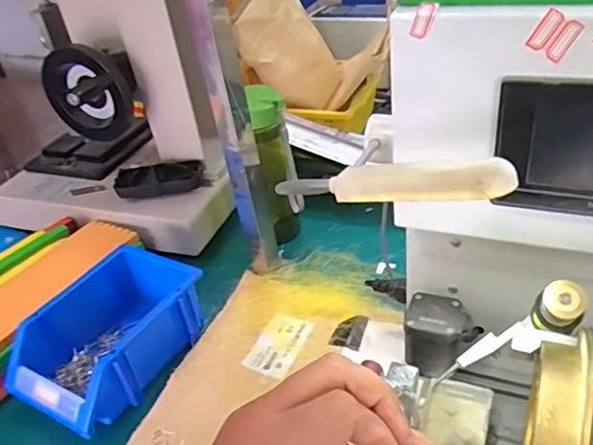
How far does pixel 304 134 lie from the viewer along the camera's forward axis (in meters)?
0.831

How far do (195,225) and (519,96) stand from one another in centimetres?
48.8

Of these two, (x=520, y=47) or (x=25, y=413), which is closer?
(x=520, y=47)

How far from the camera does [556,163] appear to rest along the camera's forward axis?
31.7 centimetres

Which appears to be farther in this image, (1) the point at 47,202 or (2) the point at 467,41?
(1) the point at 47,202

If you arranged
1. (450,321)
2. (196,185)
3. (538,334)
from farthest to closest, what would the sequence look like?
(196,185) → (450,321) → (538,334)

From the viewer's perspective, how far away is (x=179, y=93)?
78.1cm

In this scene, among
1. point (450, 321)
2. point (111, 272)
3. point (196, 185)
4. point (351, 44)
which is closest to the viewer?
point (450, 321)

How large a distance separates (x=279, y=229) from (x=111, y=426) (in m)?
0.318

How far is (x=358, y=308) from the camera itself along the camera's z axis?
61.1 cm

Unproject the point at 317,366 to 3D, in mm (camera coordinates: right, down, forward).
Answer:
(11, 74, 276)

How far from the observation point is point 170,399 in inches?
21.38

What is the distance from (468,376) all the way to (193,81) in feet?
1.718

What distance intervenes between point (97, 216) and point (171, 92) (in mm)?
202

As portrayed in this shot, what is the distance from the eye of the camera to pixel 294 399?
0.264 m

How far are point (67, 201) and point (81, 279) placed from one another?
22.9 cm

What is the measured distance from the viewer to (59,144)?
86.8cm

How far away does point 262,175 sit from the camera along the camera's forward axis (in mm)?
746

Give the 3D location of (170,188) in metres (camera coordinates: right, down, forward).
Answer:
(-0.173, -0.047, 0.751)

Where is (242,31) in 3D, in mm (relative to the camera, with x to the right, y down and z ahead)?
(-83, -297, 845)

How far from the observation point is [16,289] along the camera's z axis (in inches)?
26.98

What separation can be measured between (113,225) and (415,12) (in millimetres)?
546

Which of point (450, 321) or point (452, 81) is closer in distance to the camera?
point (452, 81)
